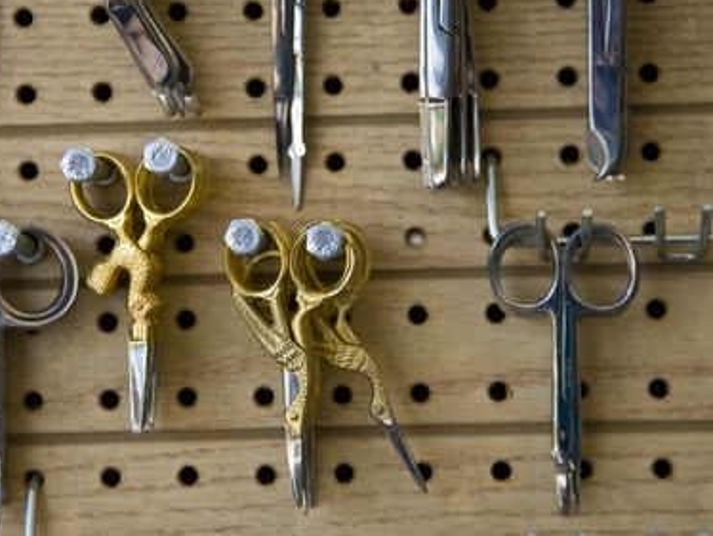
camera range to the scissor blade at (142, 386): 87 cm
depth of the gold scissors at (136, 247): 87 cm
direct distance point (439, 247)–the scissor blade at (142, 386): 11 cm
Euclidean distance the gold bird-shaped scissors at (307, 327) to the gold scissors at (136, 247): 6 cm
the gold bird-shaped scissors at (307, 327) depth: 86 cm
